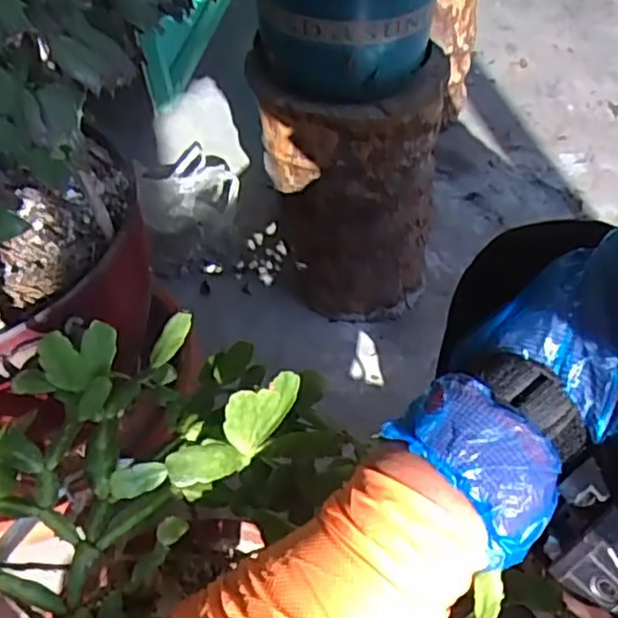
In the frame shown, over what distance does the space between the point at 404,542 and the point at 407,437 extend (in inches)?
1.71

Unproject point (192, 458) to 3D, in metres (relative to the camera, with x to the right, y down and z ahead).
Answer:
(-0.054, 0.071, 0.315)

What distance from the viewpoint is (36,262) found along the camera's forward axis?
0.600m

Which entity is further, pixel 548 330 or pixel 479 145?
pixel 479 145

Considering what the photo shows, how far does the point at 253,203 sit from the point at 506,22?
0.807 meters

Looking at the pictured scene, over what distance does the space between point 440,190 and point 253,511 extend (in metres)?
0.842

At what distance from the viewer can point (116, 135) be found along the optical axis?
1.165 m

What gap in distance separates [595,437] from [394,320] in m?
0.640

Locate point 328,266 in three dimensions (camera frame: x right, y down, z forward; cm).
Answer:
(2.5, -5.0, 84.1)

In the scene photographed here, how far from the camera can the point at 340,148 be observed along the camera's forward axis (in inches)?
28.61

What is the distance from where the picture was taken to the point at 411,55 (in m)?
0.736

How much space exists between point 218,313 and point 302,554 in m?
0.665

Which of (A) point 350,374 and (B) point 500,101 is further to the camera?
(B) point 500,101

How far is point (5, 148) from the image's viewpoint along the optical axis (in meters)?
0.433

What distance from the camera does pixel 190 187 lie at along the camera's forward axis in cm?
93.5

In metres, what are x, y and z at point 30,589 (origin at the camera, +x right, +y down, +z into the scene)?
(-0.132, 0.134, 0.315)

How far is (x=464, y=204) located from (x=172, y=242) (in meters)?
0.454

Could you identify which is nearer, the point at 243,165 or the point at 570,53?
the point at 243,165

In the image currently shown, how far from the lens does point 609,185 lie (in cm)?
108.1

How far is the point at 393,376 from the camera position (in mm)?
843

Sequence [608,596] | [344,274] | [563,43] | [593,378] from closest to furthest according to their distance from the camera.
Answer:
[608,596], [593,378], [344,274], [563,43]

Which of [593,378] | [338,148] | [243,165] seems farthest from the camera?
[243,165]

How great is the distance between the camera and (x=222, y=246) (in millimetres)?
990
